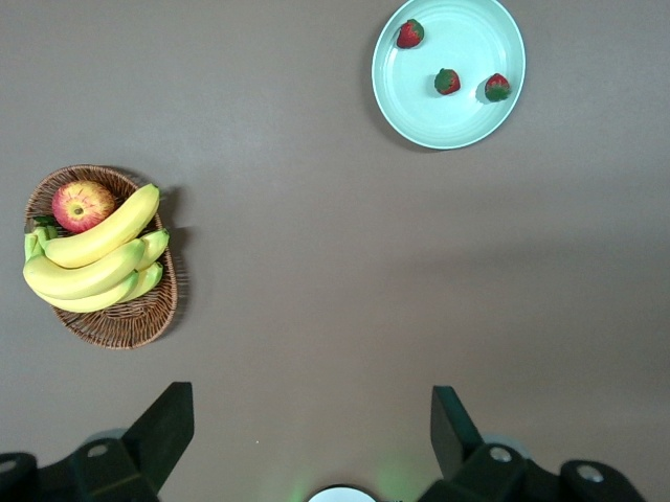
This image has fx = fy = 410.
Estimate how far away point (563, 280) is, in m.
0.607
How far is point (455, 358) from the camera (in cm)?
64.0
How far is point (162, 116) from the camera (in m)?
0.571
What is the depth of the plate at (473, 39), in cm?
53.8
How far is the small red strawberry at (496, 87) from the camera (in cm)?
54.1
